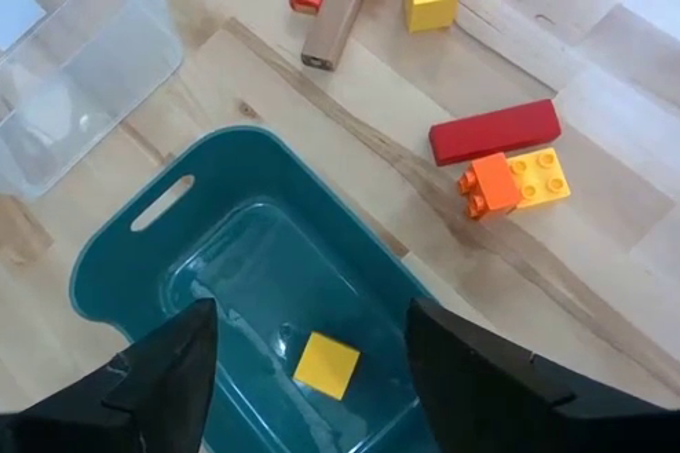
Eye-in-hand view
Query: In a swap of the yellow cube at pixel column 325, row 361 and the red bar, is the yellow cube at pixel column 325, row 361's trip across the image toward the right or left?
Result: Right.
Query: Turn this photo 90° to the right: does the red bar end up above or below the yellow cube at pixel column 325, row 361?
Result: Below.
